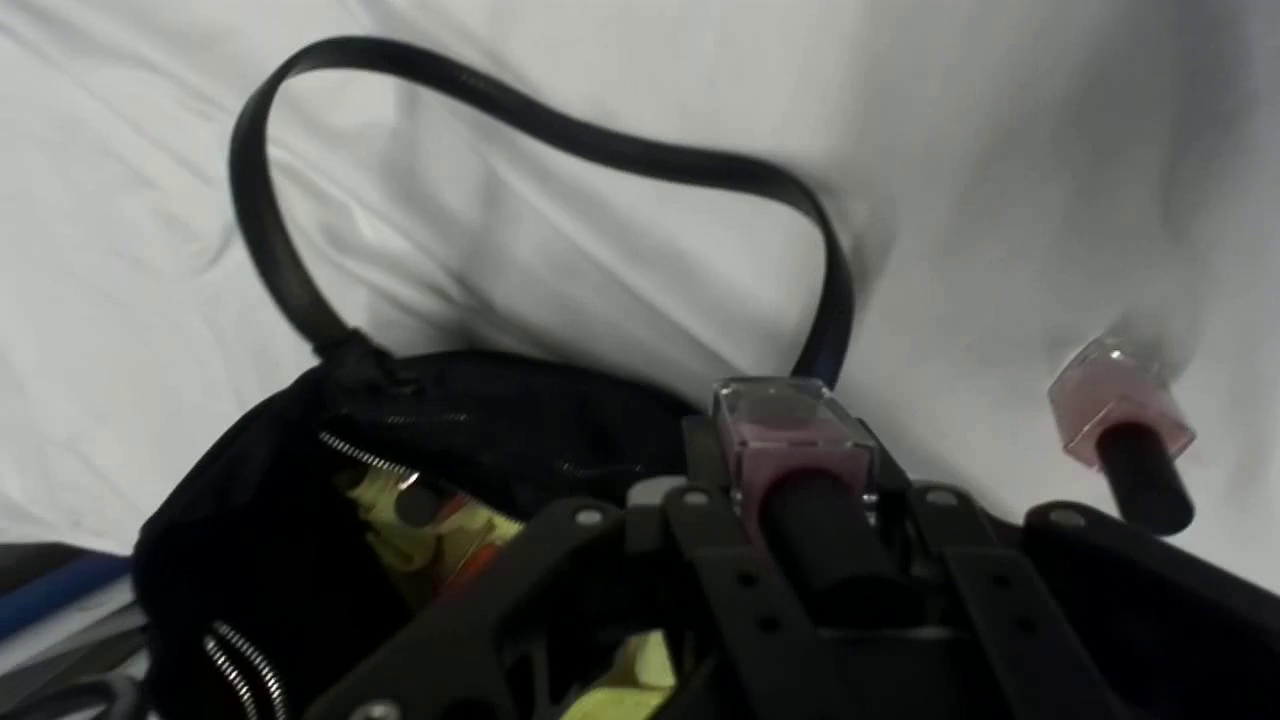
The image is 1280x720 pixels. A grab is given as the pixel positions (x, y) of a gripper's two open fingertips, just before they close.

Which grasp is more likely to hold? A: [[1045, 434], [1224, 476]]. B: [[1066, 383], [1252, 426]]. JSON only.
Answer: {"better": "A", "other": "slips"}

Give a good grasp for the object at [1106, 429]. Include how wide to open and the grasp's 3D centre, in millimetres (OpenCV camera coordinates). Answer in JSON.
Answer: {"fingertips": [[1059, 467], [1206, 428]], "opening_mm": 40, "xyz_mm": [150, 26, 226]}

